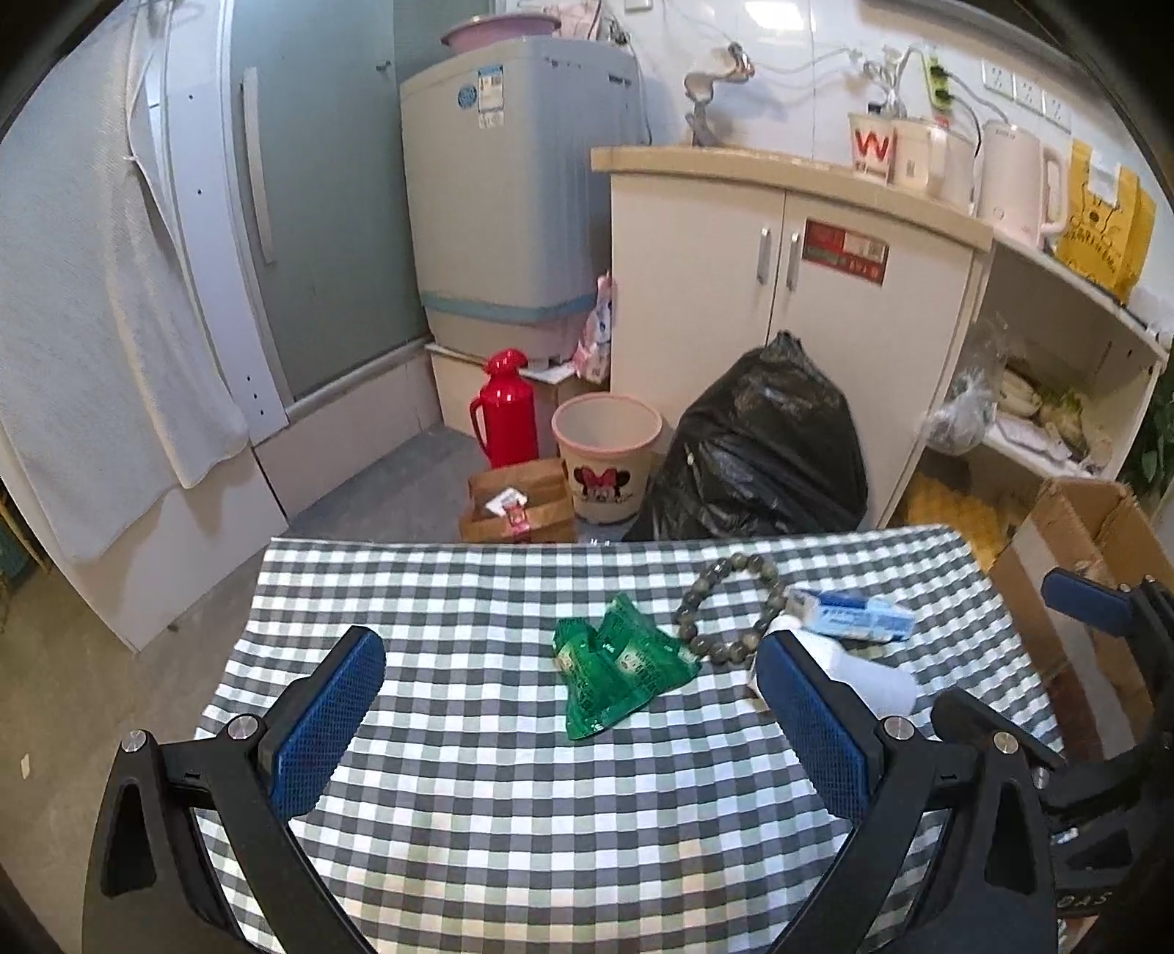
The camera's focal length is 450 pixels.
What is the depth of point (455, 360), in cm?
117.0
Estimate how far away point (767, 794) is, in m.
0.176
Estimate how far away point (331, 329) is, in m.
0.989
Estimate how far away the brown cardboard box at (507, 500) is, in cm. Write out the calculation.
Real size ≈ 17.3 cm
Edge pixels: (470, 501), (571, 500)
Size in pixels = √((571 - 470)² + (501 - 500)²) = 101 px
Distance = focal length · real size / size in pixels = 450 · 17.3 / 101 = 77.1 cm
